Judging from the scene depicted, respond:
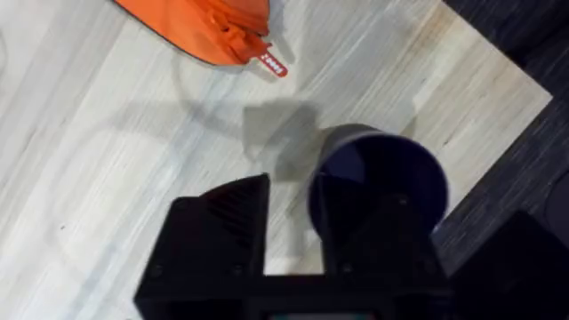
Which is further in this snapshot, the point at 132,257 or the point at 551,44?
the point at 551,44

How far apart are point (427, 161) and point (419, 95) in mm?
92

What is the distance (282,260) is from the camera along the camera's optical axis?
30.1 centimetres

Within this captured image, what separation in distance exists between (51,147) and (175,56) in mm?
130

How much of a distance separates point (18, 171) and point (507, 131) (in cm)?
41.7

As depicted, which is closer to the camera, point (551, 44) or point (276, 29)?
point (276, 29)

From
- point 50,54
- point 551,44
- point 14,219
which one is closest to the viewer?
point 50,54

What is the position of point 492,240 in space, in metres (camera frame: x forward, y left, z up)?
(1.445, -0.906, -0.379)

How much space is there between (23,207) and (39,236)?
29 mm

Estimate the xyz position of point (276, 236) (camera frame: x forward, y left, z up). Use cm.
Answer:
(29.5, 1.0, -7.3)

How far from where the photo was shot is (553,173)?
1.382m

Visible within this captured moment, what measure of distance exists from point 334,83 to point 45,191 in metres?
0.262

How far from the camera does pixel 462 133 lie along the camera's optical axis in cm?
27.9

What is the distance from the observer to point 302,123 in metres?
0.272

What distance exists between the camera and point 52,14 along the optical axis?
247 millimetres

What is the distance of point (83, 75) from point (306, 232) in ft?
0.742

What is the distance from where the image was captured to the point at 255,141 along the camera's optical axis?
0.274 metres

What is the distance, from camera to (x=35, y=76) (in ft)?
0.841

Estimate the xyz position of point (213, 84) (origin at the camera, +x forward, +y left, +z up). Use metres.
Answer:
(0.262, 0.060, 0.057)

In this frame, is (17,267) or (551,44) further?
(551,44)

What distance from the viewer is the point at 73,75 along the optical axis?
0.257 meters

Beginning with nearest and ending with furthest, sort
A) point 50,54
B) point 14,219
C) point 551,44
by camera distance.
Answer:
point 50,54
point 14,219
point 551,44

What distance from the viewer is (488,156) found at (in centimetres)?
28.4
